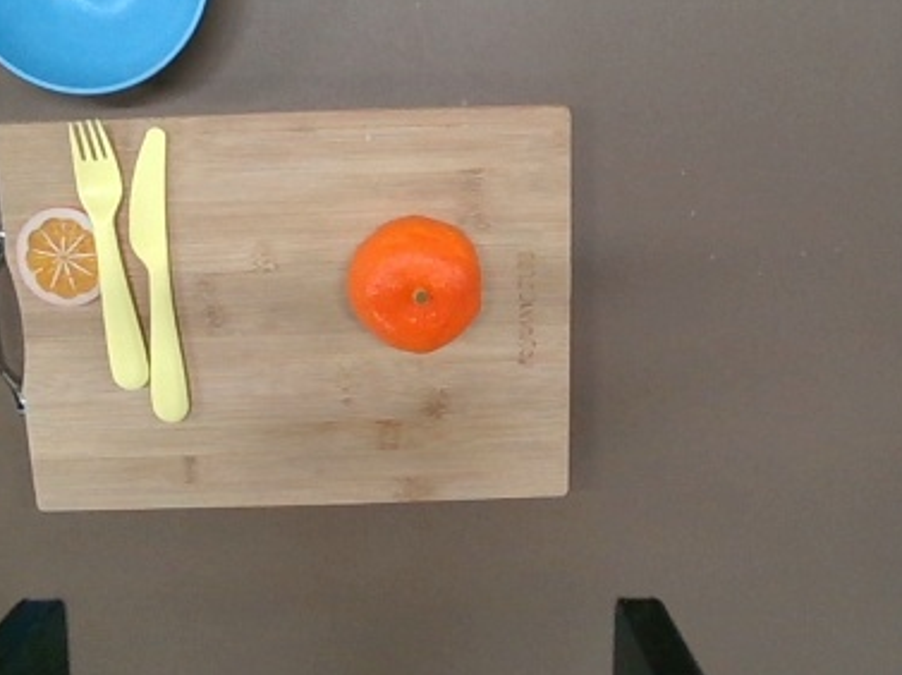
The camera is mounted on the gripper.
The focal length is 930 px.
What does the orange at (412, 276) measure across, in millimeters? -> ~72mm
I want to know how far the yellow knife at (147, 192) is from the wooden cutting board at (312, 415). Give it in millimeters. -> ~164mm
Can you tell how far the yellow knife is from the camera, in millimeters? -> ~530mm
